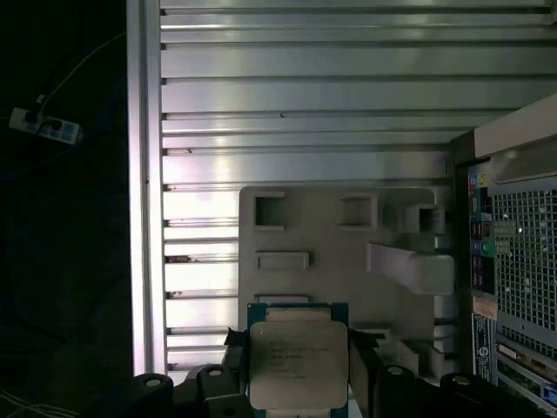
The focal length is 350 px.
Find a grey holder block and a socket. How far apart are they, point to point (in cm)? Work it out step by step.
Grey holder block: at (426, 273), depth ≈ 24.2 cm
Socket: at (68, 134), depth ≈ 116.3 cm
Offset across the image ≈ 87.4 cm
Depth offset = 116.3 - 24.2 = 92.1 cm
Distance = √(offset across the image² + depth offset²) = √(87.4² + 92.1²) = 127.0 cm
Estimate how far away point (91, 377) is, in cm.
117.4
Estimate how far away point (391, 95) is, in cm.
38.9
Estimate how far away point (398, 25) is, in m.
0.392
